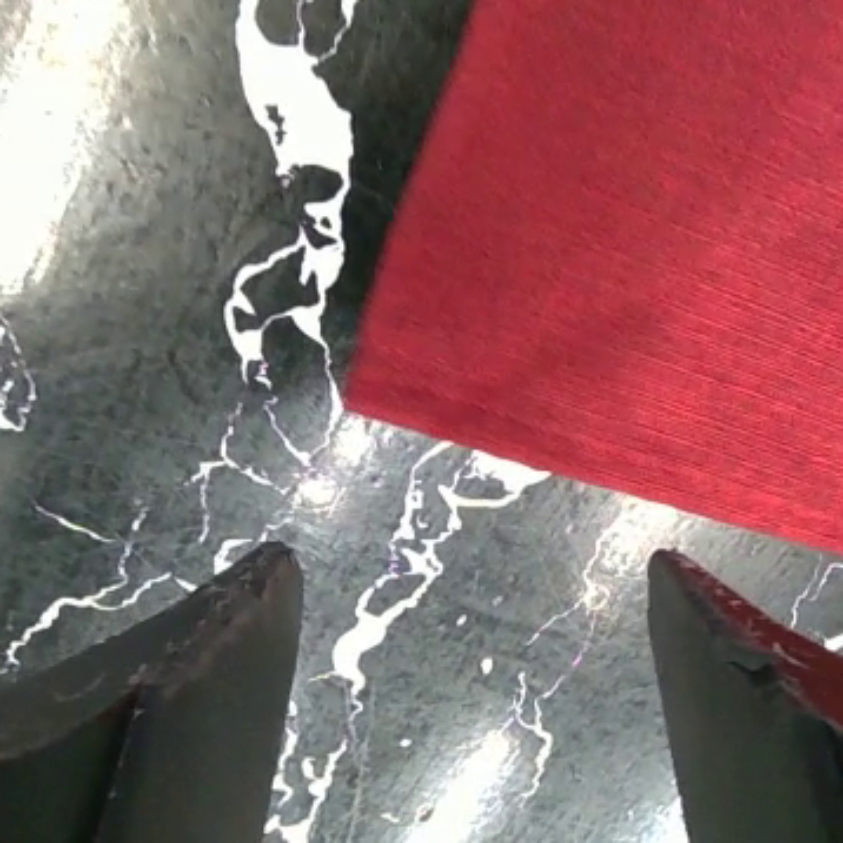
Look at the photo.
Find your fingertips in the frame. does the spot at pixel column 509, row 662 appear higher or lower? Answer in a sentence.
The spot at pixel column 509, row 662 is lower in the frame.
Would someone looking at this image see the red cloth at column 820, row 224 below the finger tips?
No.
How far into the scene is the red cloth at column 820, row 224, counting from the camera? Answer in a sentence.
In camera coordinates, the red cloth at column 820, row 224 has a depth of 177 millimeters.
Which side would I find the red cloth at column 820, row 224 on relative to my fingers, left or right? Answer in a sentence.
Compared with the jaws, the red cloth at column 820, row 224 is off to the right.
